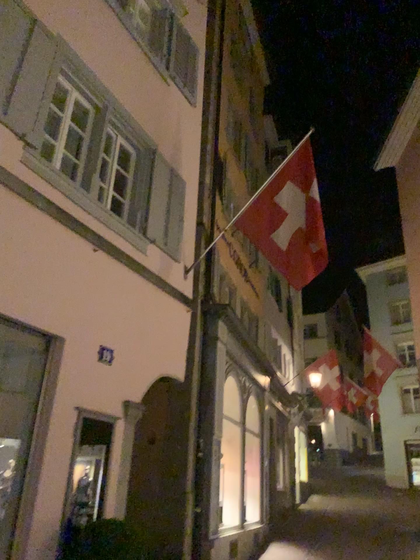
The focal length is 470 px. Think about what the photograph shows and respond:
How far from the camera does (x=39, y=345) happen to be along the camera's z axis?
4105 mm

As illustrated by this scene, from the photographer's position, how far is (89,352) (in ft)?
14.1

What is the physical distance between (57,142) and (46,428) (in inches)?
99.7

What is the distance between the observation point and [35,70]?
4.15 meters

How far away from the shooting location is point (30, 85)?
160 inches

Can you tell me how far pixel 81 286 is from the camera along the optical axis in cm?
434

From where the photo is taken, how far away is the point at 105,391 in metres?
4.41

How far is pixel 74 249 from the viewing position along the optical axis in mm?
4340

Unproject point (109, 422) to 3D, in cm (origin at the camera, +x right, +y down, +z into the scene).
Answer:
(-94, 139, 440)

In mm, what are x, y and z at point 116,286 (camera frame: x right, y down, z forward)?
(-957, 128, 4812)

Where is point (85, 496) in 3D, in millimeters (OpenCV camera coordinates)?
(-1052, 1889, 3980)

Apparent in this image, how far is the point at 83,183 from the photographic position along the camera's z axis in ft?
15.5

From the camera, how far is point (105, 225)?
477 cm

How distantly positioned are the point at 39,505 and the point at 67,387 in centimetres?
91
